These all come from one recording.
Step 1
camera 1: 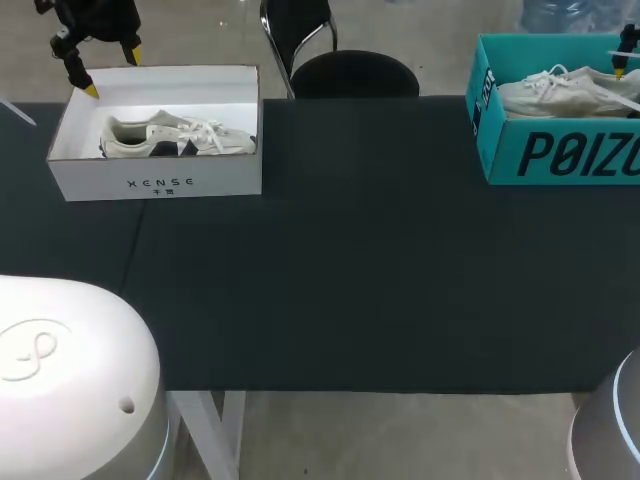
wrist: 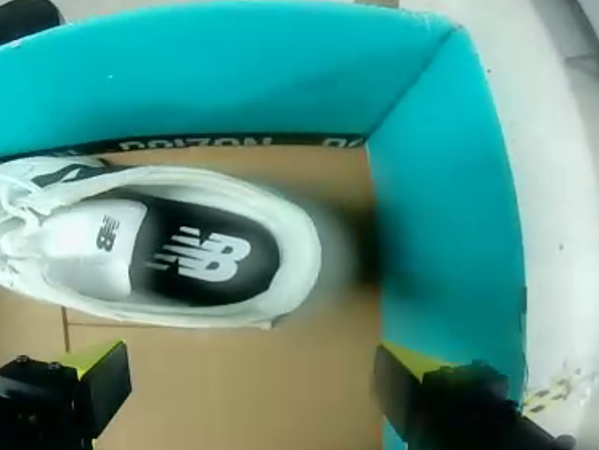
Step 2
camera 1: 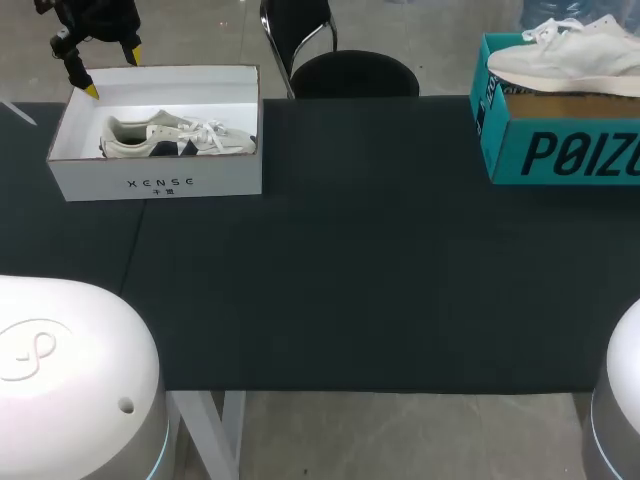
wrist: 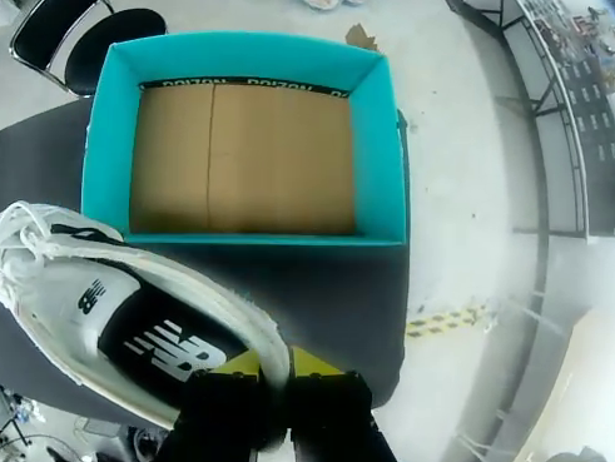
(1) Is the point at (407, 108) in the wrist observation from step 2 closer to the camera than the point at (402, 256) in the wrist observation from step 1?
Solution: No.
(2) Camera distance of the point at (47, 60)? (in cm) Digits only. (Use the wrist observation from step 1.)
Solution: 11.1
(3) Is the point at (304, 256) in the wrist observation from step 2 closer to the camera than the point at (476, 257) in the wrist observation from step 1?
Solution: No.
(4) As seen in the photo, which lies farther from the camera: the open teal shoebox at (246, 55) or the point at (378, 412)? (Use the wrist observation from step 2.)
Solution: point at (378, 412)
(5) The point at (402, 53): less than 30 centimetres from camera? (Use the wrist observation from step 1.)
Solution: Yes.
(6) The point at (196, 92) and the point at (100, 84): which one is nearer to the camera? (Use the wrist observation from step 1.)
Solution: point at (100, 84)
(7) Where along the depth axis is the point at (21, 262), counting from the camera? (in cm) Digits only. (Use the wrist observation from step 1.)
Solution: 13.2
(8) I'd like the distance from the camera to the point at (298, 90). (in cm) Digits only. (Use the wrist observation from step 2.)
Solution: 43.9
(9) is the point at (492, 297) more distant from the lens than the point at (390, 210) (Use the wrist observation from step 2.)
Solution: Yes.
